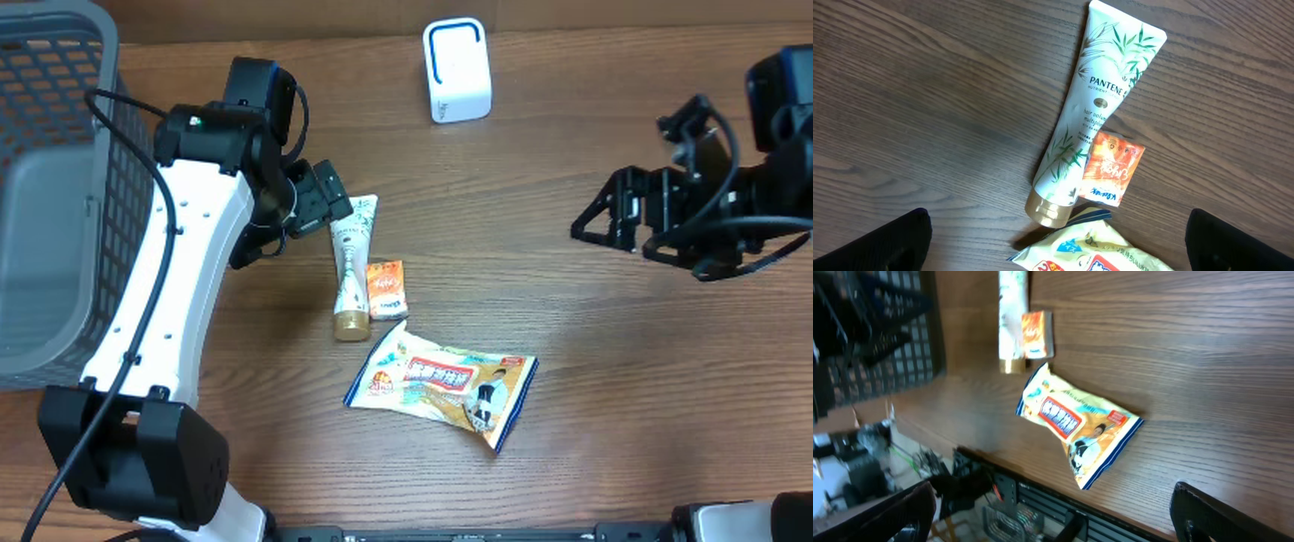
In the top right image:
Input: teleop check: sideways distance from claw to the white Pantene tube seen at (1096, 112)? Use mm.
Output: It's 36 mm right.
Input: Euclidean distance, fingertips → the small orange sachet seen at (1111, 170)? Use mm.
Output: About 168 mm straight-line.
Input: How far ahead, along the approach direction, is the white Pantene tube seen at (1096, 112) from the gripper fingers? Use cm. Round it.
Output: It's 13 cm.
